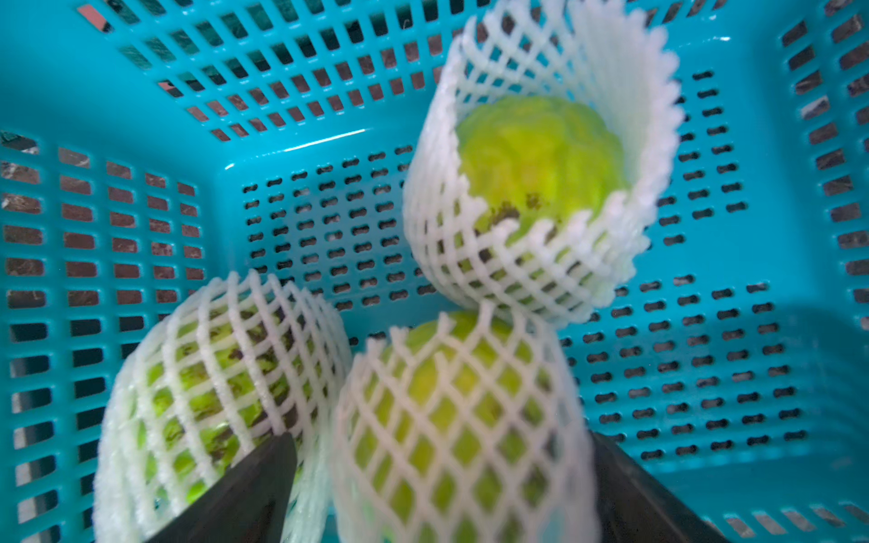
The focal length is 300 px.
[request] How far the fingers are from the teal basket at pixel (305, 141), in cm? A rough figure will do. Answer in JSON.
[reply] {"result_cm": 16}
